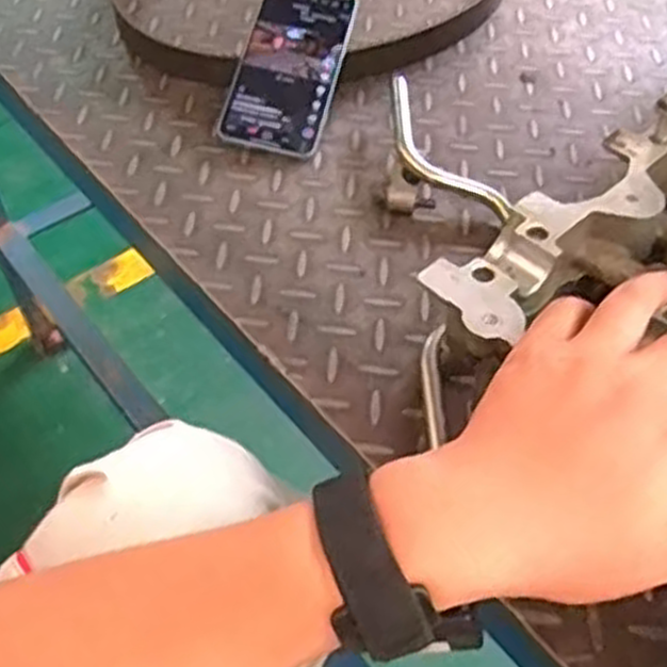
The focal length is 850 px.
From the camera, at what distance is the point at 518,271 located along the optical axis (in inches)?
15.85

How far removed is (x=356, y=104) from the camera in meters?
0.661

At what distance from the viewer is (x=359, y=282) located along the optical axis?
1.824 feet

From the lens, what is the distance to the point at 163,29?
2.351ft

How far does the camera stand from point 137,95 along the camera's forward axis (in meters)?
0.662

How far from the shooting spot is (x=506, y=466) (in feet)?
1.009

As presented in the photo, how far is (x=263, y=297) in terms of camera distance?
544 mm

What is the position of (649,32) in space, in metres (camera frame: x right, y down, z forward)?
(0.267, -0.255, 0.718)

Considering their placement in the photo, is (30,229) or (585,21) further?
(30,229)

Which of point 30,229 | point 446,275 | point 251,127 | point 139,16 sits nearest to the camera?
point 446,275

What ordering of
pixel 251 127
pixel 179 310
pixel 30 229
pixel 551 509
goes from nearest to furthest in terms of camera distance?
pixel 551 509
pixel 251 127
pixel 30 229
pixel 179 310

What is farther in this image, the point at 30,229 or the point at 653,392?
the point at 30,229

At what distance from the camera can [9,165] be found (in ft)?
5.117

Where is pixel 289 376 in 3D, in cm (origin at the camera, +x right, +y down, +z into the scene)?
(-2.7, 2.5, 50.9)

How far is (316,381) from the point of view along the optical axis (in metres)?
0.508

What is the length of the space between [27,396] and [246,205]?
2.677 ft

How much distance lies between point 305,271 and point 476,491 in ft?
0.927

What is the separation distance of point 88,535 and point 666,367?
246mm

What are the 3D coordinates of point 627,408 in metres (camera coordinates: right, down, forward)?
(0.103, 0.026, 0.307)

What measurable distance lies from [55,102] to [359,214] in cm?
26.9

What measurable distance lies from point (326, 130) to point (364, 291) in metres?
0.155

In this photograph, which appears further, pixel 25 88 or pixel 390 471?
pixel 25 88

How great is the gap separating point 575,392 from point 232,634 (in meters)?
0.149
